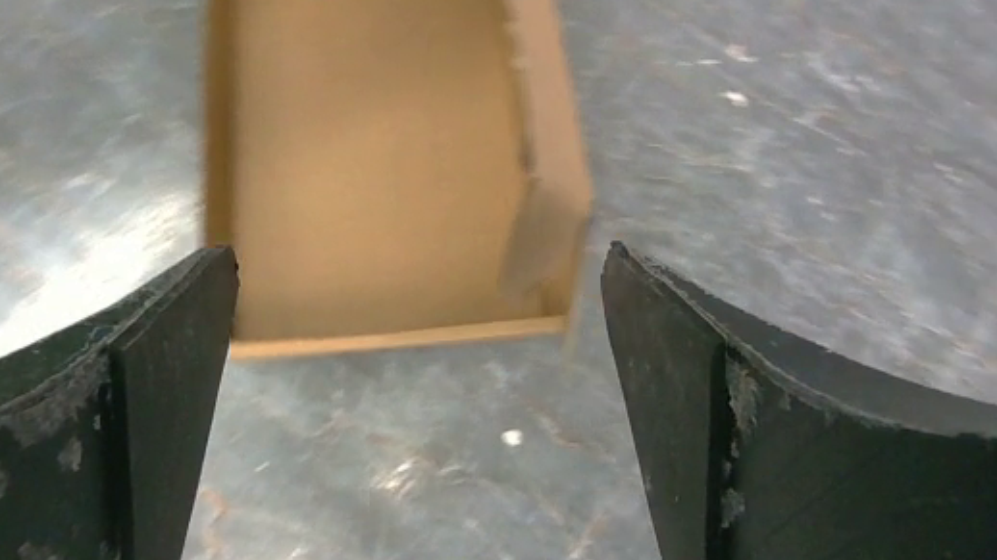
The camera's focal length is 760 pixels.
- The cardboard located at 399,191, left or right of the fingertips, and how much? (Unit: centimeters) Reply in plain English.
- Centering the tool tip on the cardboard located at 399,191 calls for a sideways translation of 0.9 centimeters to the left.
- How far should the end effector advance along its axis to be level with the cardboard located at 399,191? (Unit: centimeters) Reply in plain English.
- Ignoring sideways offset, the cardboard located at 399,191 is ahead of the fingertips along the gripper's pointing direction by 13.3 centimeters.
